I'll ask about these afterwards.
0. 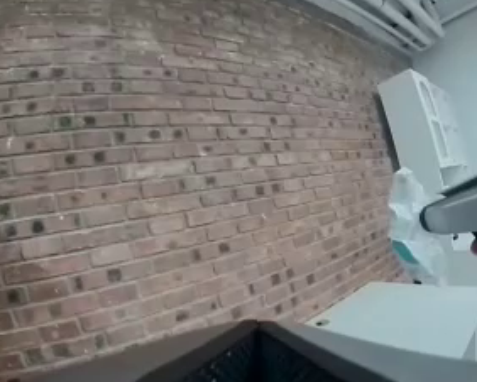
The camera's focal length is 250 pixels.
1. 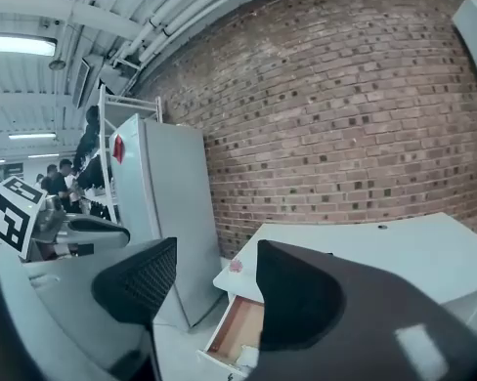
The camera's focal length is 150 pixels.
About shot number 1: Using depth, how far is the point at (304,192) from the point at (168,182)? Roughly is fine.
80 cm
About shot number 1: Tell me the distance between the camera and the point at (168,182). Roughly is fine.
78 cm
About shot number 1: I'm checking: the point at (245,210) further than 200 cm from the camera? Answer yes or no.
No
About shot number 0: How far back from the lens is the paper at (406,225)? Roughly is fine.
16 cm
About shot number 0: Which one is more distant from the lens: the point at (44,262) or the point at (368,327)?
The point at (368,327)
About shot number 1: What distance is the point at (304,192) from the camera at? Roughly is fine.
87 cm
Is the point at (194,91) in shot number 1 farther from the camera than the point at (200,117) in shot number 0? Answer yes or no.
Yes
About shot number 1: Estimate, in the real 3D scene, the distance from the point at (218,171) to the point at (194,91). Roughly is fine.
74 cm
